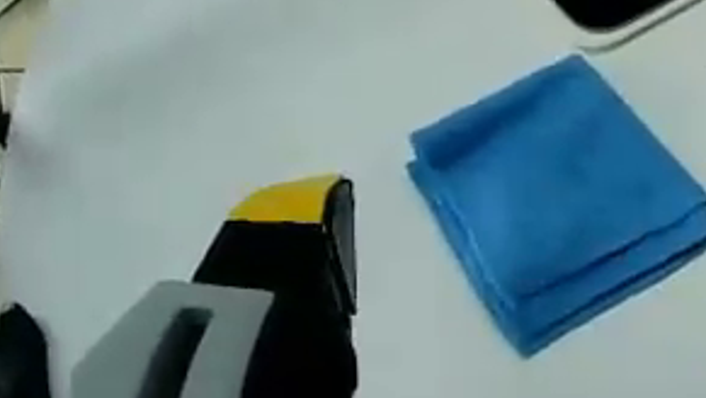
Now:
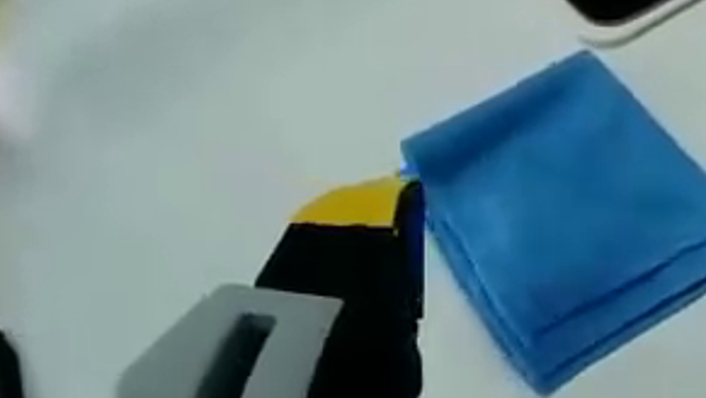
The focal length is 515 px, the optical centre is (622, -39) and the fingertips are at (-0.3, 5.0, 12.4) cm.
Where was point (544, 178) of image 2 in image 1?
[534, 167]
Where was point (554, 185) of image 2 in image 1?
[542, 173]
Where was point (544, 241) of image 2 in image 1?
[531, 221]
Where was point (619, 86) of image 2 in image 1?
[605, 86]
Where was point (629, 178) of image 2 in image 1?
[608, 167]
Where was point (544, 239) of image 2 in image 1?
[531, 219]
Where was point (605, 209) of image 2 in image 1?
[585, 195]
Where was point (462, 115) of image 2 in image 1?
[462, 112]
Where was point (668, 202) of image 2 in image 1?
[642, 189]
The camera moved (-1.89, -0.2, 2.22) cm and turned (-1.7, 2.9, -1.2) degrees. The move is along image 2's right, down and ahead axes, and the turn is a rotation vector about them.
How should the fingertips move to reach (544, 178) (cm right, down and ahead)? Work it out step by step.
Match in image 1: (534, 167)
Lens distortion: noticeable, but triangulation still works here
Without the rotation = (534, 167) rotated by (1.7, -2.9, 1.2) degrees = (504, 149)
Parallax in x = 504 − 544 = -40 px
Pixels from centre = 504 − 622 = -118 px
Depth = (focal length × move right − pixels from centre × move ahead) ÷ parallax = (515 × (-1.89) − (-118) × 2.22) ÷ (-40) = (-973.35 − (-261.96)) ÷ (-40) = -711.39 ÷ (-40) = 17.8 cm
Right of the camera ≈ -2.9 cm
Down from the camera ≈ 8.1 cm
Offset = (right, down, depth) − fingertips = (-2.9, 8.1, 17.8) − (-0.3, 5.0, 12.4) = (-2.6, 3.1, 5.4) cm
Is that point where the fingertips would close? no
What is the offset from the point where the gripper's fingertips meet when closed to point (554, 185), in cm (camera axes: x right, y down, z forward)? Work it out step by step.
Match in image 1: (542, 173)
Lens distortion: noticeable, but triangulation still works here
Without the rotation = (542, 173) rotated by (1.7, -2.9, 1.2) degrees = (512, 155)
Parallax in x = 512 − 554 = -42 px
Pixels from centre = 512 − 622 = -110 px
Depth = (focal length × move right − pixels from centre × move ahead) ÷ parallax = (515 × (-1.89) − (-110) × 2.22) ÷ (-42) = (-973.35 − (-244.2)) ÷ (-42) = -729.15 ÷ (-42) = 17.4 cm
Right of the camera ≈ -2.5 cm
Down from the camera ≈ 8.2 cm
Offset = (right, down, depth) − fingertips = (-2.5, 8.2, 17.4) − (-0.3, 5.0, 12.4) = (-2.2, 3.2, 5.0) cm
Is that point where the fingertips would close? no
